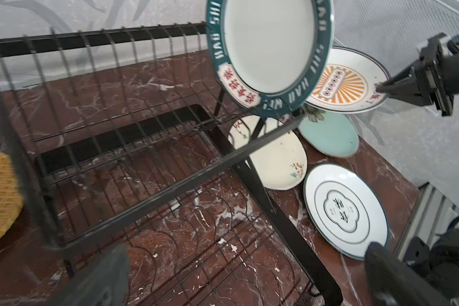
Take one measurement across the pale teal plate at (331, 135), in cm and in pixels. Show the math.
True size ~ 12.7 cm
Edge pixels: (318, 121), (353, 154)
Apparent size = sqrt((353 - 318)**2 + (154 - 121)**2) = 48 px
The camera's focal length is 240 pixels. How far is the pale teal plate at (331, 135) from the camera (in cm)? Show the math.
Depth = focal length * true size / apparent size = 240 * 12.7 / 48 = 63.5 cm
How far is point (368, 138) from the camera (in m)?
0.778
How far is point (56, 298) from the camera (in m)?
0.067
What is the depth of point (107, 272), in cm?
8.2
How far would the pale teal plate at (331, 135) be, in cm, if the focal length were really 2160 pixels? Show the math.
Depth = focal length * true size / apparent size = 2160 * 12.7 / 48 = 571.5 cm
